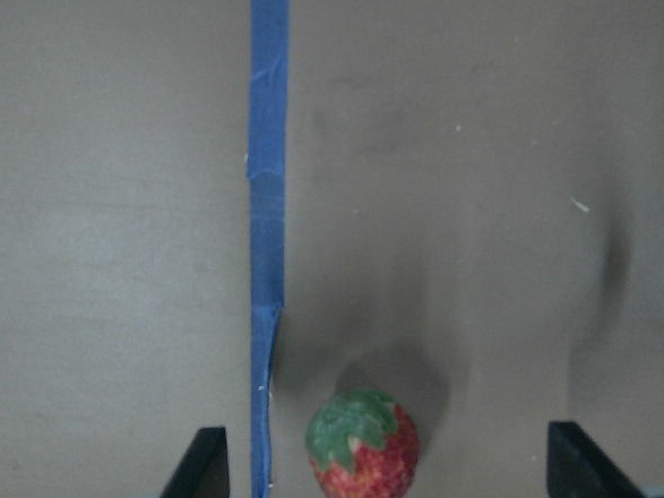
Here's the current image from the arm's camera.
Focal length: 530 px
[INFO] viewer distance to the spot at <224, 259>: 15.7 centimetres.
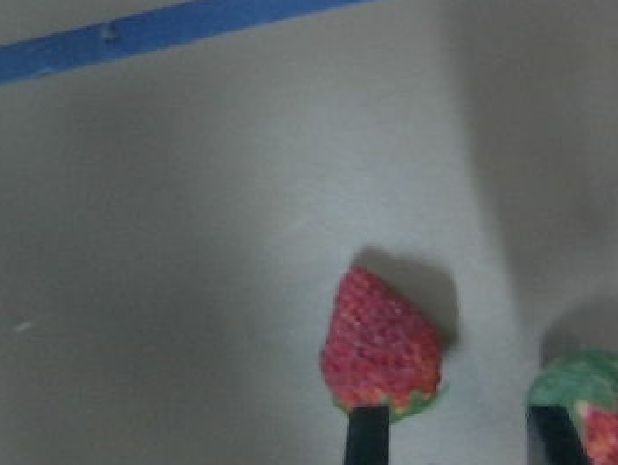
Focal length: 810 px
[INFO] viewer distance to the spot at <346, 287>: 21.3 centimetres.
